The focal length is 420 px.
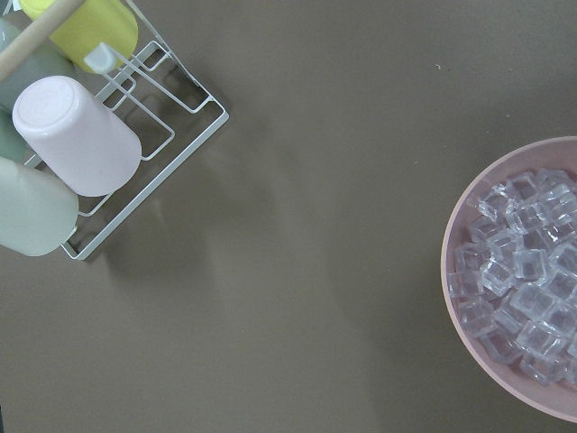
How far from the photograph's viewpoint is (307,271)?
0.41 m

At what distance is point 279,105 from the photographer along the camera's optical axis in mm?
453

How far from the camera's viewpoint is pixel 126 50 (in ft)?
1.30

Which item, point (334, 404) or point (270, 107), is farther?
point (270, 107)

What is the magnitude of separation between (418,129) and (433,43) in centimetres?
9.6

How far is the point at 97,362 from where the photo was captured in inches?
17.03

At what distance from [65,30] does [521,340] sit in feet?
1.46

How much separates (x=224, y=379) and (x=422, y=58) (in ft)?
1.25

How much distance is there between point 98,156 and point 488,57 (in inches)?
15.07

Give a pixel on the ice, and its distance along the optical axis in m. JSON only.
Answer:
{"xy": [523, 280], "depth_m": 0.328}

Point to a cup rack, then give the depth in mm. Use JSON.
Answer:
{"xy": [154, 184], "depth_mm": 456}

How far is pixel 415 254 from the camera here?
0.40 metres

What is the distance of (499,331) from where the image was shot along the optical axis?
333 millimetres

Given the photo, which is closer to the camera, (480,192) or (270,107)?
(480,192)

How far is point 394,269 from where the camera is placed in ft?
1.32

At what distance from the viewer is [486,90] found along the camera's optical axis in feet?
1.37

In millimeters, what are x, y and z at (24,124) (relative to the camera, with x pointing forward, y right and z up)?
(302, -191, 68)

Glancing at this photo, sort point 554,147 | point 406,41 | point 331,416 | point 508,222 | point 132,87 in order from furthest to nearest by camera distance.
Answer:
point 132,87, point 406,41, point 331,416, point 508,222, point 554,147

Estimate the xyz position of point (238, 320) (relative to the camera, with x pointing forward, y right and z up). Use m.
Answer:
(0.417, -0.050, -0.101)
